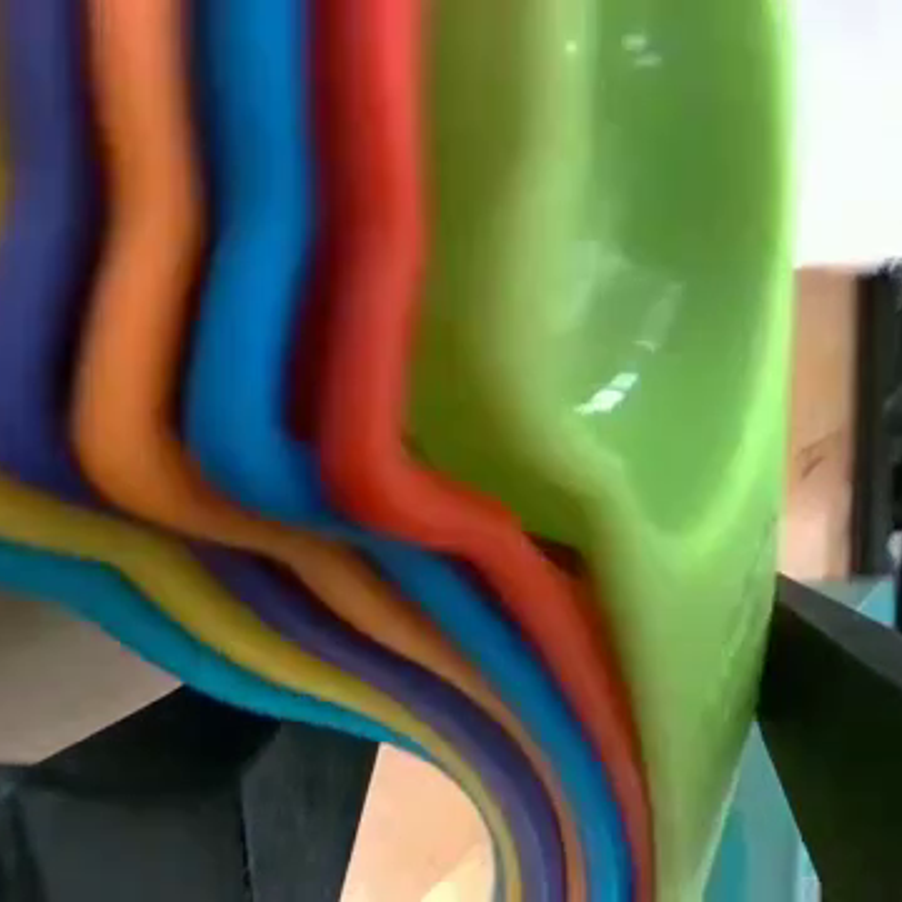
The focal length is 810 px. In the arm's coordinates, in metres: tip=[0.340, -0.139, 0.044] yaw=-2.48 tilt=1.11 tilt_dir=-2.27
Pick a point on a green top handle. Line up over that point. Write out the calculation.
Green top handle: pixel (720, 565)
Going straight down, the gripper lands at: (301, 559)
Offset right in the picture ≈ -0.025 m, after correcting for the viewing angle (in raw pixels, the point is right of the landing spot)
Offset up in the picture ≈ 0.015 m
Picture right, in the arm's axes = (cos(yaw), sin(yaw)) = (cos(-2.48), sin(-2.48)) = (-0.789, -0.614)
Picture up, in the arm's axes = (-sin(yaw), cos(yaw)) = (0.614, -0.789)
Move = offset right * picture right + offset up * picture up = -0.025 * (-0.789, -0.614) + 0.015 * (0.614, -0.789) = (0.029, 0.004) m
Goal = tip + move = (0.340, -0.139) + (0.029, 0.004) = (0.369, -0.135) m
Distance to move = sqrt(0.029^2 + 0.004^2) = 0.029 m
Lined up to begin with (within 0.02 m)? 0.029 >= 0.02, so no
